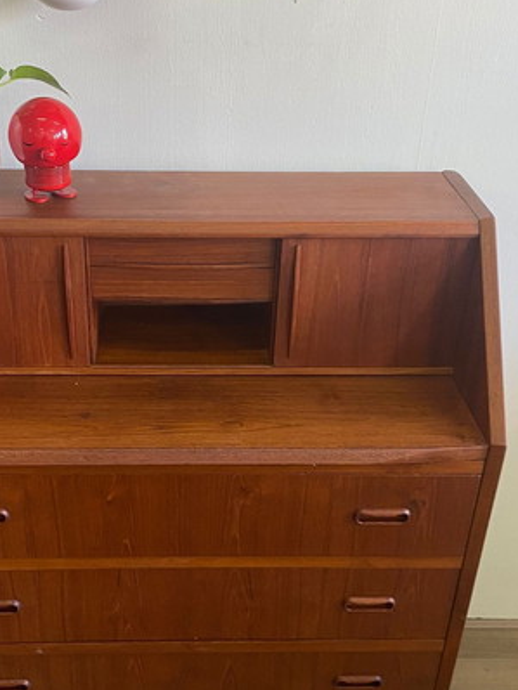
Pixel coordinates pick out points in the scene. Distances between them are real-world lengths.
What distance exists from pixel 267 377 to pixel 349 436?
191 mm

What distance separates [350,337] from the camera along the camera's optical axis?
141cm

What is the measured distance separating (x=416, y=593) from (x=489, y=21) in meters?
0.92

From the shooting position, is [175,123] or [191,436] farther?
[175,123]

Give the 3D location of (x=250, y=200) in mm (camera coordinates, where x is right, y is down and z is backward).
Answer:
(-15, -224, -1399)

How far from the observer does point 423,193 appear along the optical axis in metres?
1.45

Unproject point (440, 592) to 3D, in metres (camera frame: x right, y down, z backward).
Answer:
(0.29, 0.39, -1.39)

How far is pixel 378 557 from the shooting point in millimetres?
1349

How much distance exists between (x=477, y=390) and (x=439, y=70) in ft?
1.80

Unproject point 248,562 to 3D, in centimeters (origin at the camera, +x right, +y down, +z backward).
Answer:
(-2, 33, -134)

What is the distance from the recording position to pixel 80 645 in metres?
1.38

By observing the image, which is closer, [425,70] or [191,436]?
[191,436]

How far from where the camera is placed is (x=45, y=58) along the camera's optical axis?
1450 mm

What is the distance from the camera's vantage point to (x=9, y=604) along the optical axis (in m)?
1.33

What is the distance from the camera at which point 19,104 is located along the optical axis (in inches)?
59.0

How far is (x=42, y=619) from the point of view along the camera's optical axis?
135 cm

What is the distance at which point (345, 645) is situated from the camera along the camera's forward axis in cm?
143

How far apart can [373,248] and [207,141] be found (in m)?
0.38

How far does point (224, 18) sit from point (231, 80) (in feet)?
0.31

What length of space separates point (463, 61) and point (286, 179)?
34 cm
